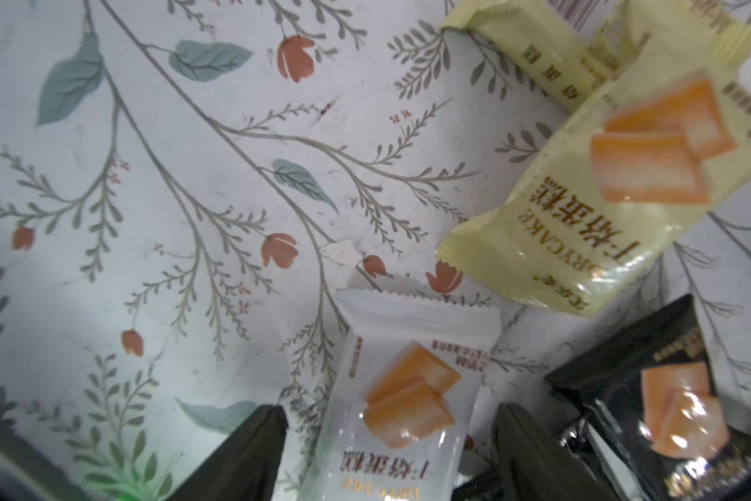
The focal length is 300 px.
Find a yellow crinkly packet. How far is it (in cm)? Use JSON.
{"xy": [670, 136], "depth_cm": 7.2}
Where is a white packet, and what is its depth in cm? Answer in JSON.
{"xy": [371, 480], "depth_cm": 9.5}
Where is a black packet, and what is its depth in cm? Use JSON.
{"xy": [700, 482], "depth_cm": 10.2}
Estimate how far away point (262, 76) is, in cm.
9.2
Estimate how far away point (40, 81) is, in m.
0.088
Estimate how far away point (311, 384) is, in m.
0.103
